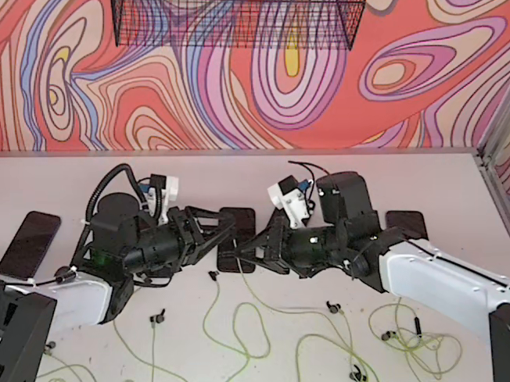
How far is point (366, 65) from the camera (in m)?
1.114
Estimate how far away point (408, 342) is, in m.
0.941
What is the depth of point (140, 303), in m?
1.007
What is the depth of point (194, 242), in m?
0.814
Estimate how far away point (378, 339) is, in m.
0.959
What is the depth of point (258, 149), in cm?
126.6
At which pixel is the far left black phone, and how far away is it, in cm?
(26, 250), 104.5 cm
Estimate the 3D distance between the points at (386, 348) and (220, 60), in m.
0.602
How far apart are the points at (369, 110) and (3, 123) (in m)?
0.767
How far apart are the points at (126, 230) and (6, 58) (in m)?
0.528
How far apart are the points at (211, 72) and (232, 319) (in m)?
0.481
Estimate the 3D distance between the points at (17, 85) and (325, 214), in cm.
68.6
